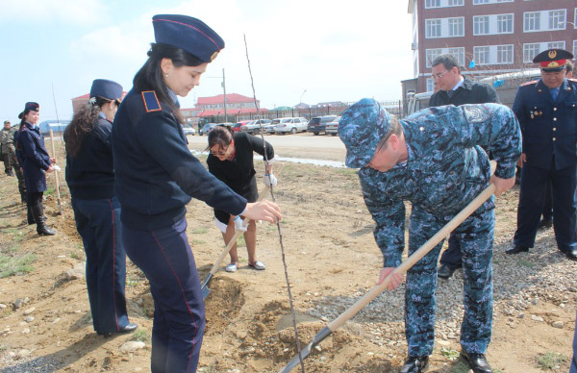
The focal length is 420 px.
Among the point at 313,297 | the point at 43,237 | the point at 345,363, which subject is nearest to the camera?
the point at 345,363

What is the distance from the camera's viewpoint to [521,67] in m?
18.5

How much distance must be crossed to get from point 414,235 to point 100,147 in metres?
2.28

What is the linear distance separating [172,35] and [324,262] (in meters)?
3.23

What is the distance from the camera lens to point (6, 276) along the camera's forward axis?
4836 mm

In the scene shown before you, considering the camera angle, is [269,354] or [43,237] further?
[43,237]

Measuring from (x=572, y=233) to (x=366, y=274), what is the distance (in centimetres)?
207

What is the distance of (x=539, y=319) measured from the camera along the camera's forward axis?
3.19 meters

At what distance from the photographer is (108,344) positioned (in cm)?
313

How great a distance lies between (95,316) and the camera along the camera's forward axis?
3186 millimetres

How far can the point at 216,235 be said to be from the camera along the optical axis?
6.01 m

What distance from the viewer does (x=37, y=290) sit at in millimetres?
4340

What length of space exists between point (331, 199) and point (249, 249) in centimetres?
326

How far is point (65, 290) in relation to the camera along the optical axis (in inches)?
163

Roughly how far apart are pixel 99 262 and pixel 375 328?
2.12 metres

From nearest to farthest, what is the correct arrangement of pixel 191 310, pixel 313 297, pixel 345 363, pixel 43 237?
1. pixel 191 310
2. pixel 345 363
3. pixel 313 297
4. pixel 43 237

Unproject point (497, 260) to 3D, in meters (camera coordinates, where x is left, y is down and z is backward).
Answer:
(-2.11, 0.74, -4.25)

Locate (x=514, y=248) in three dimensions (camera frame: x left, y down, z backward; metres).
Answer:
(-2.35, 0.65, -4.38)

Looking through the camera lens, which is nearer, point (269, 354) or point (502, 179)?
point (502, 179)

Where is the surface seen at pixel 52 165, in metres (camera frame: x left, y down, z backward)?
(3.87, -0.34, -6.90)

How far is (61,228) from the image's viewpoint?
22.4ft

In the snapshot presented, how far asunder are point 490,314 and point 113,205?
266 centimetres

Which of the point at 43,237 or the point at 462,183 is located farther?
the point at 43,237
